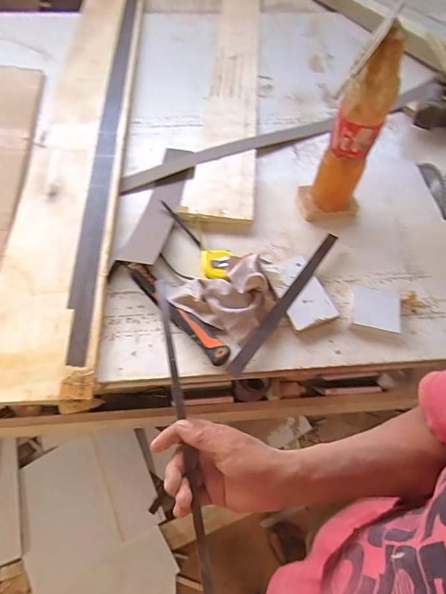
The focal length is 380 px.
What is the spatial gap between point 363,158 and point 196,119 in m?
0.446

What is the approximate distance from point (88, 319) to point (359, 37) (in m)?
1.146

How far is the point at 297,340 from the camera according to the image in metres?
0.622

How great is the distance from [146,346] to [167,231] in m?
0.235

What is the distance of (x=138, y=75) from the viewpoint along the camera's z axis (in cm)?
101.6

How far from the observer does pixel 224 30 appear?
1.108 m

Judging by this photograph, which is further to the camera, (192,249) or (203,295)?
(192,249)

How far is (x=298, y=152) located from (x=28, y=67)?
2.417ft

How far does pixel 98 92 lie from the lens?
889mm

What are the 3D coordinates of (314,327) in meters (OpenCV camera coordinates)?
(0.150, 0.051, 0.631)

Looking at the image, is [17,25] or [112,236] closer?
[112,236]

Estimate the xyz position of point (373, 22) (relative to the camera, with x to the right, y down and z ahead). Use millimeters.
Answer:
(450, -818, 1142)

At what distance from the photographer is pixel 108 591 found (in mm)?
1022

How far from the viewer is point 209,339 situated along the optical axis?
59.5 cm

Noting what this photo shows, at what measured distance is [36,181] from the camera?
760 mm

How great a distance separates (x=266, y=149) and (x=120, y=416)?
662 mm

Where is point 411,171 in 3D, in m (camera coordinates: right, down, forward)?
(0.416, -0.277, 0.844)

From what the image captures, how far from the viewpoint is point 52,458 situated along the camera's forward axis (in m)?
1.118

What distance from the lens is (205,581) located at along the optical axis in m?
1.073

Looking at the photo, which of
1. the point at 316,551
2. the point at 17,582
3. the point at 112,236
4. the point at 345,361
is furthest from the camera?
the point at 17,582

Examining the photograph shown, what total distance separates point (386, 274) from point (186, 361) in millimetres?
398

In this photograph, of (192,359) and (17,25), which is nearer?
(192,359)

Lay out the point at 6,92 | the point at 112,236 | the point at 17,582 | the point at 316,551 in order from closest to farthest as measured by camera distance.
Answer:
the point at 316,551
the point at 112,236
the point at 6,92
the point at 17,582
